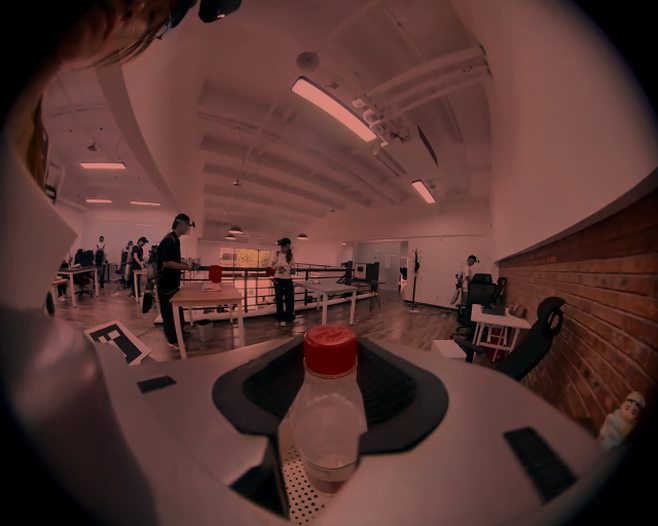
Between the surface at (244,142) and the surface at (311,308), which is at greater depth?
The surface at (311,308), by depth.
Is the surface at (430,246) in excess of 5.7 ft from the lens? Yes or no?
yes
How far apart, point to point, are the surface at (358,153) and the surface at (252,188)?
It comes to 12.0 ft.
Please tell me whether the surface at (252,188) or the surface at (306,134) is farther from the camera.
That would be the surface at (252,188).
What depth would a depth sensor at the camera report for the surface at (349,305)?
It's 14.5 ft away.
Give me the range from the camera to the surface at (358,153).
Close to 9.4 ft.
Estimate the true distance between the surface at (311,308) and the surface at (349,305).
Estimated: 3.8 ft.
